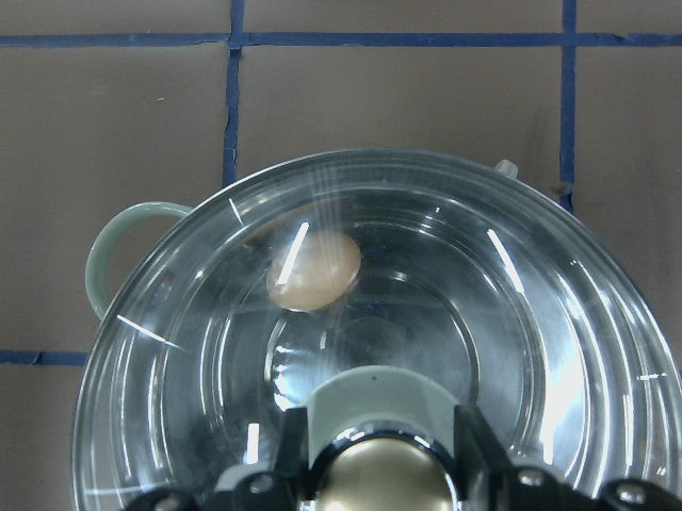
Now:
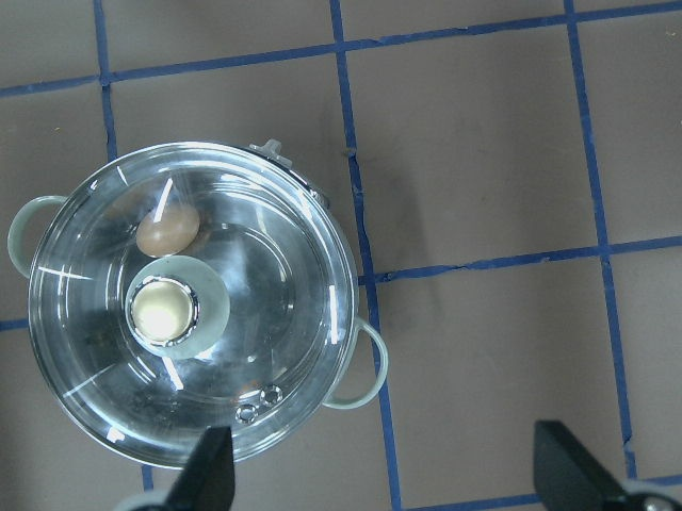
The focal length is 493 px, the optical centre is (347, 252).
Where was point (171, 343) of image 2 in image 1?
out of view
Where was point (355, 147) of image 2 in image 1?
[572, 182]
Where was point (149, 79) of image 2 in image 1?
[296, 48]
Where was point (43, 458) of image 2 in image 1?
out of view
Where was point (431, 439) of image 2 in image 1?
out of view
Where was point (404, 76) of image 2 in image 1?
[655, 92]
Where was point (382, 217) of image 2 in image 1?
hidden
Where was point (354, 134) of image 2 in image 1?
[573, 164]
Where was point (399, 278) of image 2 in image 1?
hidden
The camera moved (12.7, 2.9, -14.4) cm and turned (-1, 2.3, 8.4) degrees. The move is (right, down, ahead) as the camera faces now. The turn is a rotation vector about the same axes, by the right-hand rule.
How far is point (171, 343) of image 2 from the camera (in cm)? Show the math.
Match in image 1: out of view, so can't triangulate
Depth ≈ 29.9 cm
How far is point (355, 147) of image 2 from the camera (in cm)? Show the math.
Match in image 1: (572, 182)
Lens distortion: small
Without the rotation = (572, 182) rotated by (1, -2.3, -8.4) degrees = (536, 144)
Shift in x = 536 - 355 = 181 px
Pixels from centre = 536 - 347 = 189 px
Depth = (focal length * move right - pixels from centre * move ahead) / shift = (493 * 12.7 - 189 * (-14.4)) / 181 = (6261.1 - (-2721.6)) / 181 = 8982.7 / 181 = 49.6 cm
